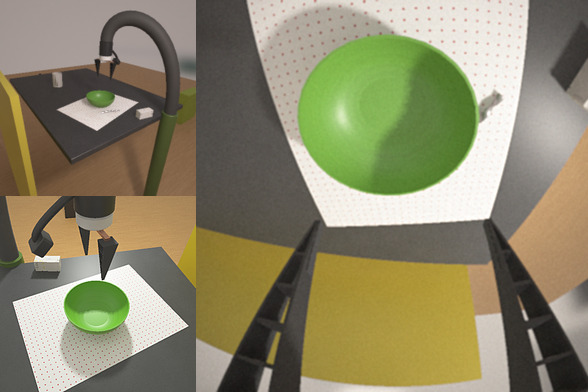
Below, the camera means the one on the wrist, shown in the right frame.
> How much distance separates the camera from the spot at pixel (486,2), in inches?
6.2 inches
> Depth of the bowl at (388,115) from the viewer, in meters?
0.260 meters
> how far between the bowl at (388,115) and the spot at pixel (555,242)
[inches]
108.9 inches
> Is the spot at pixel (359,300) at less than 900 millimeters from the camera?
yes
